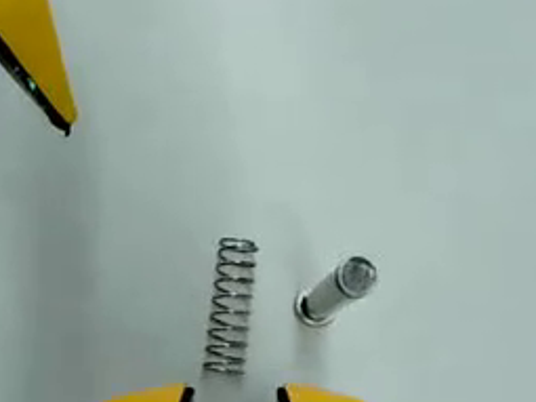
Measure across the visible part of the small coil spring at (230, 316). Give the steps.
True size: about 5.4 cm
Opposite edges: (223, 374), (240, 238)
Apparent size = sqrt((240 - 223)^2 + (374 - 238)^2) = 137 px
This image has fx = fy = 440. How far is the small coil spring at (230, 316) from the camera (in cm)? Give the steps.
Distance from the camera = focal length * true size / apparent size = 440 * 5.4 / 137 = 17.3 cm
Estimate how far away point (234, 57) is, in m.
0.219
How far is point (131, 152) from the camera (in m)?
0.194
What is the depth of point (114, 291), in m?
0.167
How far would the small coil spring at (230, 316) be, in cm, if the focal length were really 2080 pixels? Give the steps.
Distance from the camera = focal length * true size / apparent size = 2080 * 5.4 / 137 = 82.0 cm
